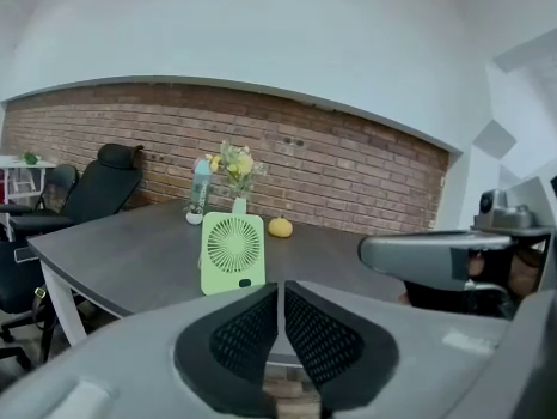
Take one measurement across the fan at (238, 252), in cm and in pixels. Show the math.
Actual size ≈ 13.4 cm
Endpoints: (199, 254), (264, 251)
Apparent size = sqrt((264 - 199)^2 + (254 - 251)^2) = 65 px
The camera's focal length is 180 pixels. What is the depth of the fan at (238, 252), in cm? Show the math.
Distance from the camera = focal length * actual size / apparent size = 180 * 13.4 / 65 = 37.1 cm
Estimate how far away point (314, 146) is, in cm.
99.0
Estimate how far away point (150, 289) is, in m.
0.271
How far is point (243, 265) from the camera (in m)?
0.351
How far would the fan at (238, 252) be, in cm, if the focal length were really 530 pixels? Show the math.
Distance from the camera = focal length * actual size / apparent size = 530 * 13.4 / 65 = 109.3 cm
